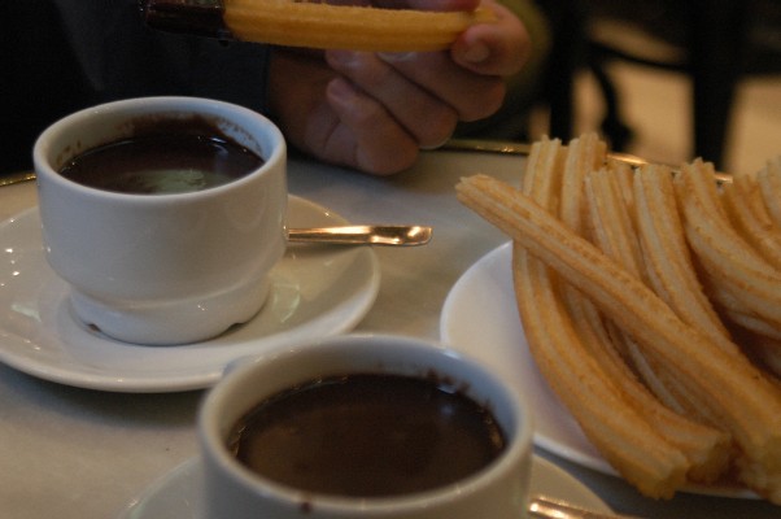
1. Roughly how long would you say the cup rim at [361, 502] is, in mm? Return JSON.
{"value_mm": 75}
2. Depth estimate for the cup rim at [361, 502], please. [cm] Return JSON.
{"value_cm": 30}
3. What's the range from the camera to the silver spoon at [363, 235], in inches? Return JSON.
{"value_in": 20}
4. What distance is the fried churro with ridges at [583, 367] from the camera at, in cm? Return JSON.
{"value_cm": 41}
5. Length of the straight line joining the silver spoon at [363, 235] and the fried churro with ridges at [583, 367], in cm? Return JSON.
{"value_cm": 13}
